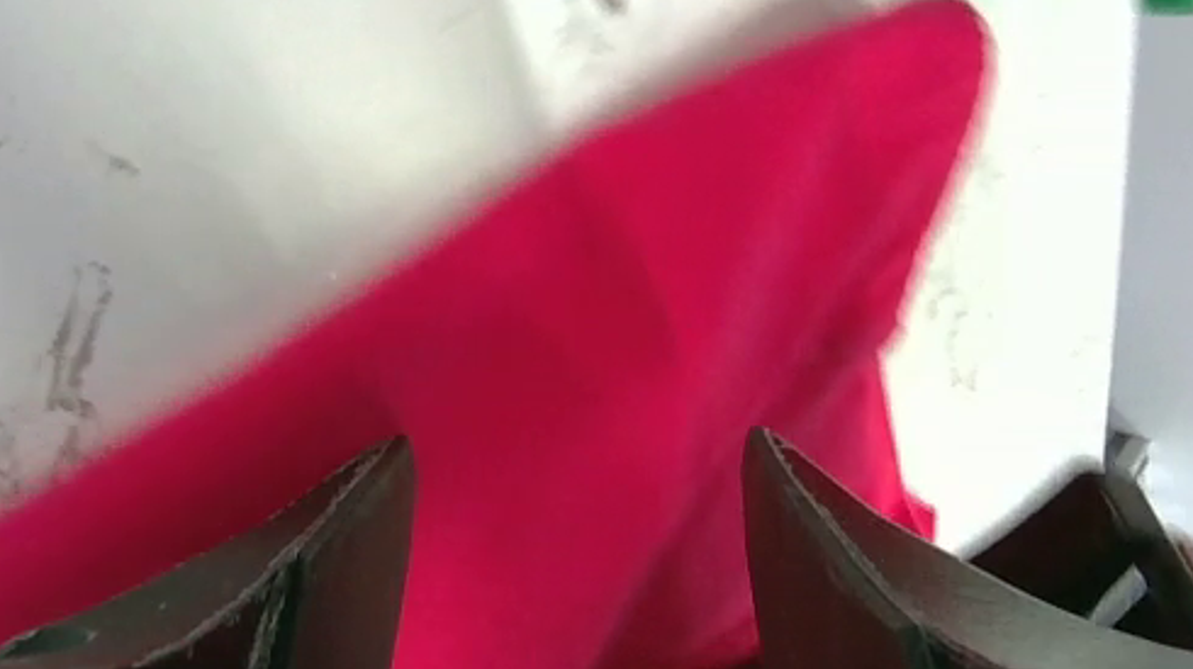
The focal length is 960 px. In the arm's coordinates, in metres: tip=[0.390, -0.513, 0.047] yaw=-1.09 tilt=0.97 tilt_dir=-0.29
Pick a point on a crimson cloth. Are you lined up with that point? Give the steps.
Crimson cloth: pixel (685, 285)
Spot straight below the gripper: (486, 420)
Offset right in the picture ≈ 0.044 m
Offset up in the picture ≈ 0.018 m
Picture right, in the arm's axes = (cos(yaw), sin(yaw)) = (cos(-1.09), sin(-1.09)) = (0.462, -0.887)
Picture up, in the arm's axes = (-sin(yaw), cos(yaw)) = (0.887, 0.462)
Move = offset right × picture right + offset up × picture up = 0.044 × (0.462, -0.887) + 0.018 × (0.887, 0.462) = (0.036, -0.031) m
Target = tip + move = (0.390, -0.513) + (0.036, -0.031) = (0.426, -0.544) m
Distance to move = √(0.036² + (-0.031)²) = 0.048 m
Lined up (within 0.02 m)? 0.048 ≥ 0.02, so no
